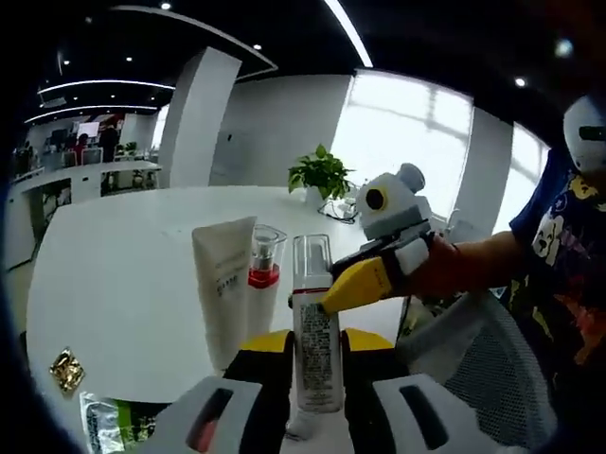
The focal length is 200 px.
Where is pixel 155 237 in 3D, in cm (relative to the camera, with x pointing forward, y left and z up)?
(40.6, 40.9, 0.3)

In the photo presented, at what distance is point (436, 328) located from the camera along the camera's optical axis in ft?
0.827

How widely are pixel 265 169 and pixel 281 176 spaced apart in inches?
12.38

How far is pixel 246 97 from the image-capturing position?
2.739 m

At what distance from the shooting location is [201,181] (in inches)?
100.83

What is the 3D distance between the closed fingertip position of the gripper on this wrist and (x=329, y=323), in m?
0.018

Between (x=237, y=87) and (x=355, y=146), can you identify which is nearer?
(x=355, y=146)

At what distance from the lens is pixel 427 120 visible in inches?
72.71

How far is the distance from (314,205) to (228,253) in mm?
1086

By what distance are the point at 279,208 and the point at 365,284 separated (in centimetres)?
90.6

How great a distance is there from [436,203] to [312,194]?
5.657 ft

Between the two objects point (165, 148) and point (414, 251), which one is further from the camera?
point (165, 148)

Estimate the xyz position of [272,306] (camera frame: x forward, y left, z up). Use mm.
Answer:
(208, 44, -74)

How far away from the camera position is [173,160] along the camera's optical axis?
79.24 inches

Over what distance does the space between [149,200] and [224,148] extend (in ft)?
9.700

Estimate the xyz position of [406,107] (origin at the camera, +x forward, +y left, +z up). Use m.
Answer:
(1.914, -1.189, 1.663)

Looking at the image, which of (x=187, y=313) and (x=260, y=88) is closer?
(x=187, y=313)

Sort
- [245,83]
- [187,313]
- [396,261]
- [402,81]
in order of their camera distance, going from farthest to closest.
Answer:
[245,83]
[402,81]
[187,313]
[396,261]

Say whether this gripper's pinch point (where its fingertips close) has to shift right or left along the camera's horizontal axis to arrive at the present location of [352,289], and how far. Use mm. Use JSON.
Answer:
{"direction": "right", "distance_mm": 27}

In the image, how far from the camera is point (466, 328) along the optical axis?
20.5 cm

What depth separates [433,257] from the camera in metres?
0.185

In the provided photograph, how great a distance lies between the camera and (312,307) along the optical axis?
0.116m

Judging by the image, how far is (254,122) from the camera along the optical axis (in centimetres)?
277.3

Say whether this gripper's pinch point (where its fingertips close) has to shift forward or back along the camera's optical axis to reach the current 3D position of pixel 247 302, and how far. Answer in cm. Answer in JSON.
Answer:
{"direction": "forward", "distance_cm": 5.4}

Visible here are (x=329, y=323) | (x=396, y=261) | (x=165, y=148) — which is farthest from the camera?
(x=165, y=148)

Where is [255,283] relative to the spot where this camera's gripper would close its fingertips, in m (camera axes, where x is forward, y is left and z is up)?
(0.054, 0.051, 0.009)

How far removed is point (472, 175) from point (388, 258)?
258.5 cm
